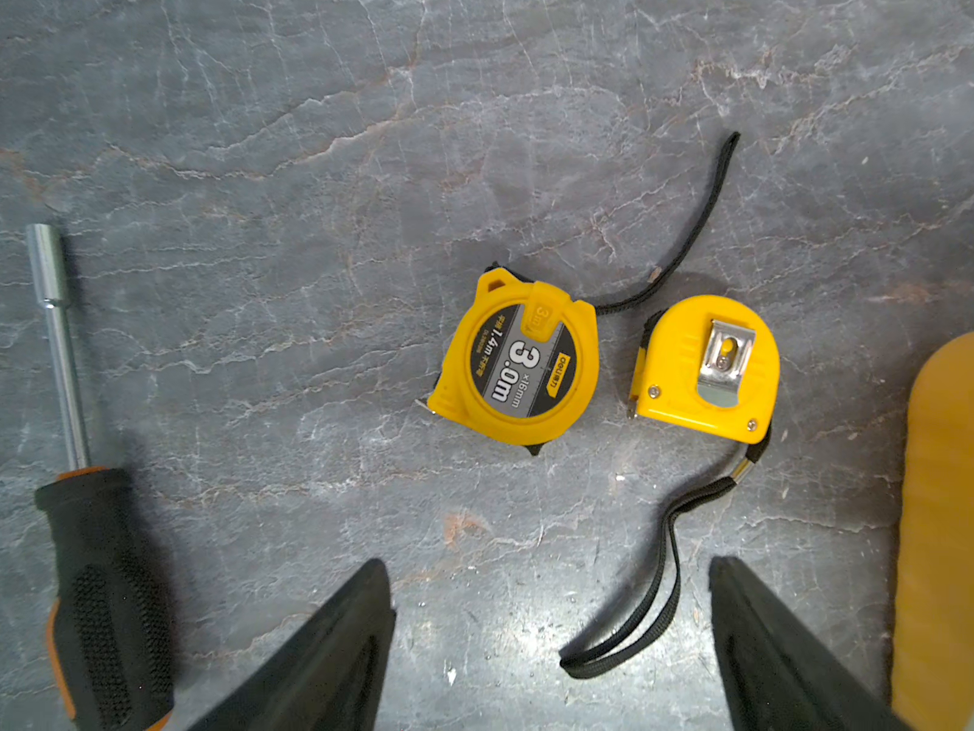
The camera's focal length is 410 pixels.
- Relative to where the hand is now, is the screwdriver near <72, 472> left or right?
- Left.
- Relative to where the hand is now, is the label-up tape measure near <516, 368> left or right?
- Left.
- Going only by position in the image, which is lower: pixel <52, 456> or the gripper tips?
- The gripper tips.
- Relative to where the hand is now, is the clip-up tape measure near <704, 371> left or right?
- Right.
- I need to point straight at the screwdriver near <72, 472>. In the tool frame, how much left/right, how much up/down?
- Left by 18.3 cm, down by 2.1 cm.
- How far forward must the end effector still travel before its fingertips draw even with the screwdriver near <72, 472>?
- Around 5.9 cm.
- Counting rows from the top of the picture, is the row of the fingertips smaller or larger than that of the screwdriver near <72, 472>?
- Larger.
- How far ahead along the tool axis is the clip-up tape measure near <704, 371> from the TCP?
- Around 8.3 cm.
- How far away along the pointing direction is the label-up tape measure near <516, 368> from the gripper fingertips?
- Around 7.3 cm.
